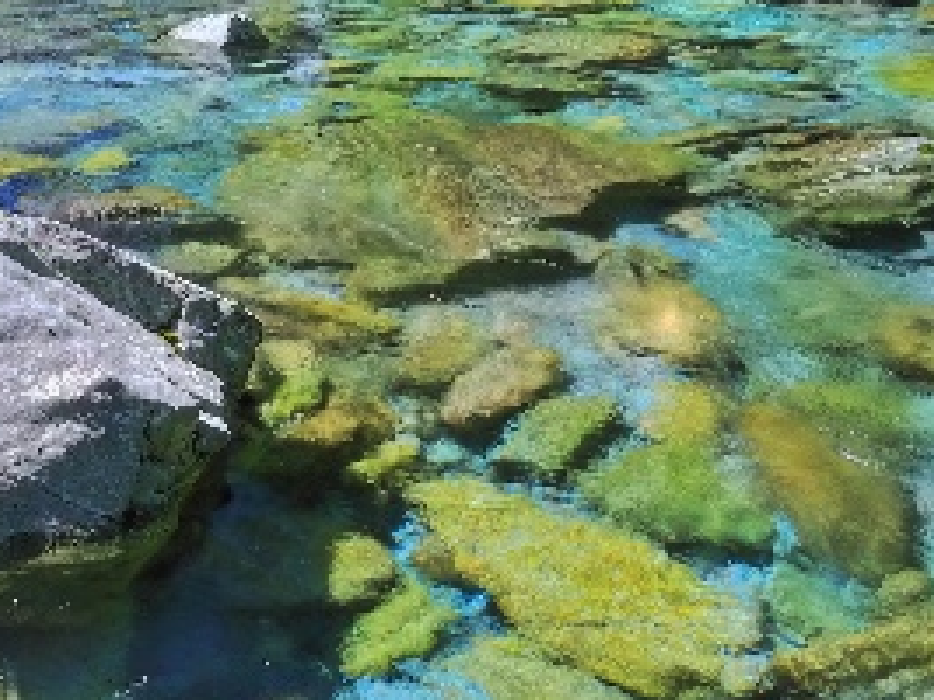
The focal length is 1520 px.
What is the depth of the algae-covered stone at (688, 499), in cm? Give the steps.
Opposite edges: (579, 485), (771, 507)
Real size ≈ 35.0 cm
Size in the image = √((771 - 579)² + (507 - 485)²) = 193 px
Depth = focal length · real size / size in the image = 1520 · 35.0 / 193 = 275.6 cm
